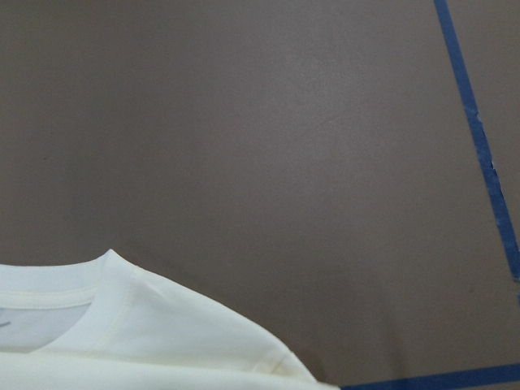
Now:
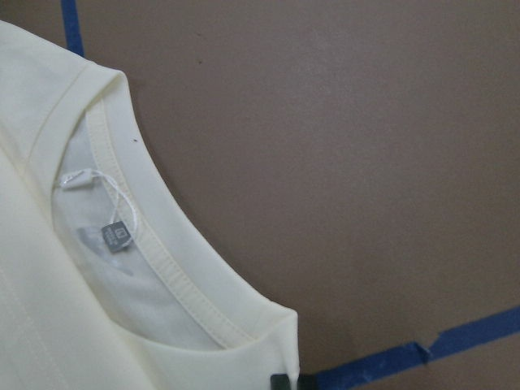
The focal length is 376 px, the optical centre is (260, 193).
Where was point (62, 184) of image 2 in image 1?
out of view
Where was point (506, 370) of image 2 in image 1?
out of view
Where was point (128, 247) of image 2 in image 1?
out of view
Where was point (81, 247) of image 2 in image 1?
out of view
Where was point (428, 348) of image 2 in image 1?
out of view
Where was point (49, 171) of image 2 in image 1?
out of view
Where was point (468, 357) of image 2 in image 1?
out of view
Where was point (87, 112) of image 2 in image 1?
out of view
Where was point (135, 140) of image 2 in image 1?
out of view
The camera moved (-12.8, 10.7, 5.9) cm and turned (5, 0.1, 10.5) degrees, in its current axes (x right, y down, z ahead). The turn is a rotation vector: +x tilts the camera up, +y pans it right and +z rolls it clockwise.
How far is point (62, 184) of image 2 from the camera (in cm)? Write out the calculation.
Match in image 1: out of view, so can't triangulate
Depth by eye ≈ 21.0 cm
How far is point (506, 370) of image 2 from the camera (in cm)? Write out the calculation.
Match in image 1: out of view, so can't triangulate
Depth by eye ≈ 15.8 cm
